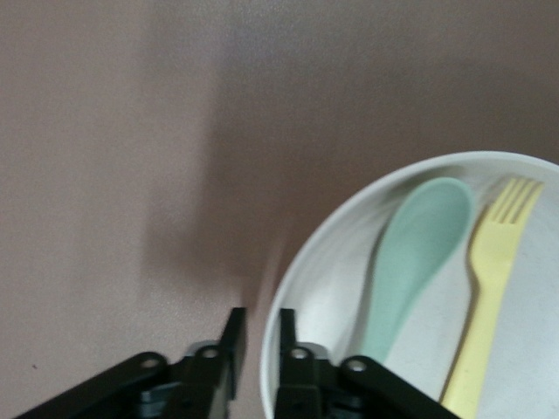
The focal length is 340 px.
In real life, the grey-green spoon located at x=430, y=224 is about 0.080 m long.
